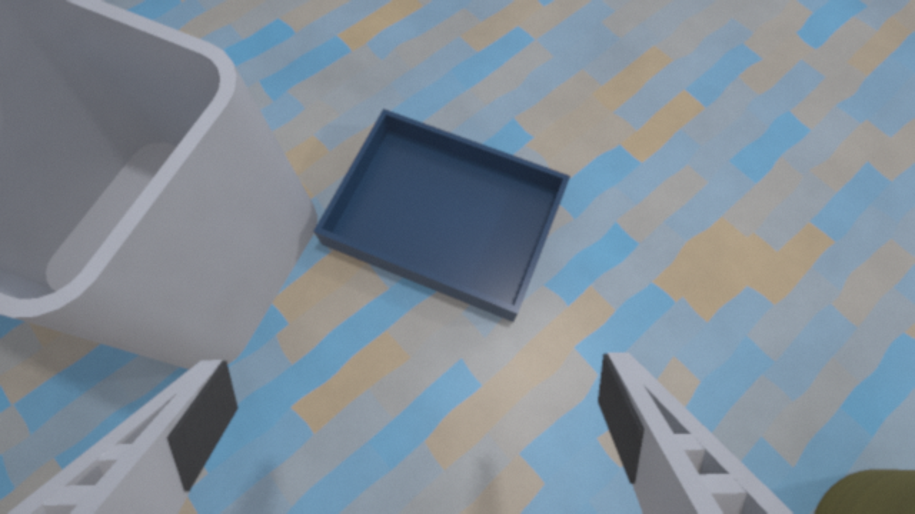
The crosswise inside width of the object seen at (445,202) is 71 mm.
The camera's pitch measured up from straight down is 21°.
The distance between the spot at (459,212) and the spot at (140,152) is 174 mm.
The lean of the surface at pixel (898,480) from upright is 1°.
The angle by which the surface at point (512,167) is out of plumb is 3°.
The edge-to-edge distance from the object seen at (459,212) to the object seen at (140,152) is 7 mm.
